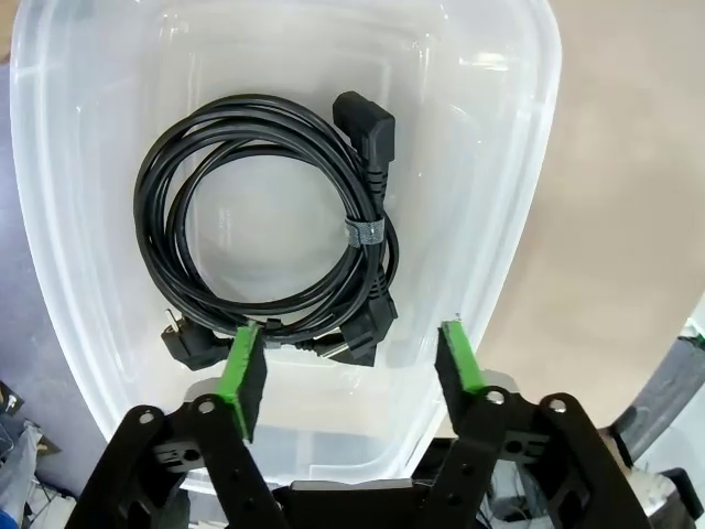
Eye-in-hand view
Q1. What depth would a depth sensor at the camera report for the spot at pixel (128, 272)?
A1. 23.7 cm

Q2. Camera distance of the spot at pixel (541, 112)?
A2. 12.6 cm

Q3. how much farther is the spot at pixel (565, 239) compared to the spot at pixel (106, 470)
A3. 20.9 cm

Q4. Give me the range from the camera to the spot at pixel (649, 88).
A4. 21.5 cm

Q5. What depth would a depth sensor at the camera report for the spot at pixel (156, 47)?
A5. 18.4 cm

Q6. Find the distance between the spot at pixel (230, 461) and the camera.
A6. 8.3 cm

